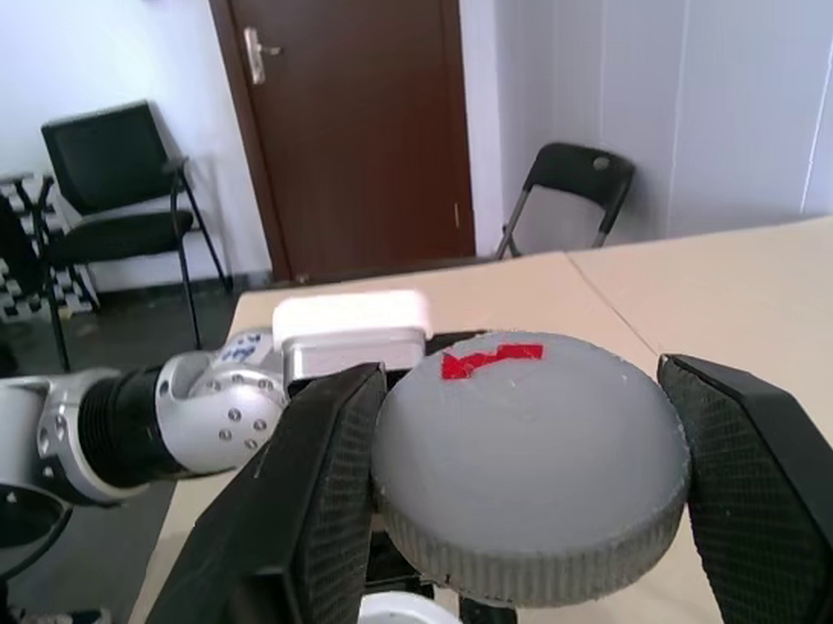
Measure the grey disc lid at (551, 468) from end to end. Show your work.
True size: about 4.5 cm
Edge pixels: (373, 468), (689, 468)
Size in pixels = 689 - 373 = 316 px
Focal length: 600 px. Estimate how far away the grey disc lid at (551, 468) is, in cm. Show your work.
Distance = focal length * true size / size in pixels = 600 * 4.5 / 316 = 8.5 cm
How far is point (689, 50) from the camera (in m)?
1.03
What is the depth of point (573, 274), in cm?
67.8
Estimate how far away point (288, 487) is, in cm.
6.4
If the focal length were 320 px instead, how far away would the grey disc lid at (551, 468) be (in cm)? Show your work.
Distance = focal length * true size / size in pixels = 320 * 4.5 / 316 = 4.6 cm
